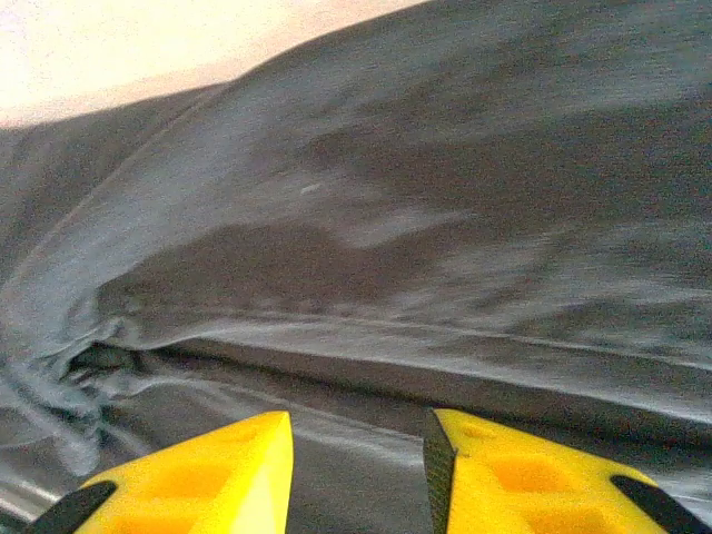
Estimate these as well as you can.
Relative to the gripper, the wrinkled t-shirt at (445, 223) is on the right.
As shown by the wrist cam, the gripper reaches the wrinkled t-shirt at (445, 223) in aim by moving up.
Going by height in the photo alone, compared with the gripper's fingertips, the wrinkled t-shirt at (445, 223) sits higher.
